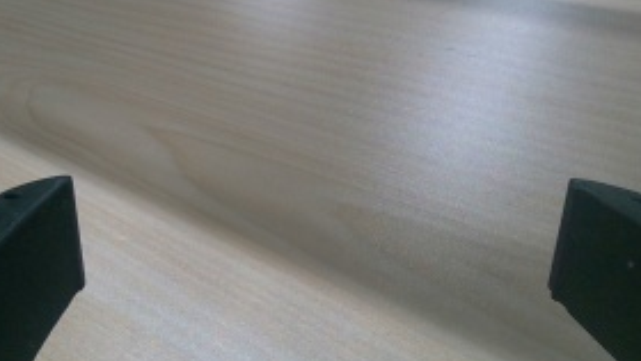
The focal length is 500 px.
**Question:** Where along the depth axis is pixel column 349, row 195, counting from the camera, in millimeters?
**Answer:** 188 millimeters

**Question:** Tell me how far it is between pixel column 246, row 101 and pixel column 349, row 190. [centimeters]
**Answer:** 7 centimeters

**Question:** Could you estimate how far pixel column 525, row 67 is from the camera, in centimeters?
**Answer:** 25 centimeters

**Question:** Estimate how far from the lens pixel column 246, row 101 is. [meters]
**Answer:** 0.23 meters

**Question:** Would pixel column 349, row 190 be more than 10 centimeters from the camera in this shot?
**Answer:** Yes

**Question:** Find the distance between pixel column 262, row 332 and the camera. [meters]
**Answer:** 0.15 meters

